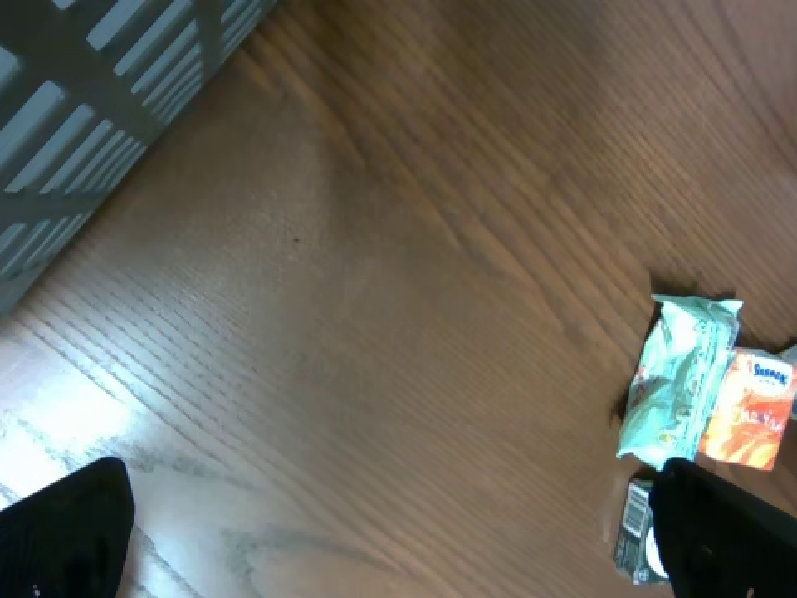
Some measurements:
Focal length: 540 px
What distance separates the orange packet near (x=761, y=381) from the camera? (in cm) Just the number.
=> 35
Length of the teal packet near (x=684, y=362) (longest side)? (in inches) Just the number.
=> 4
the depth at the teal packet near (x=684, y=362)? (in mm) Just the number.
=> 331
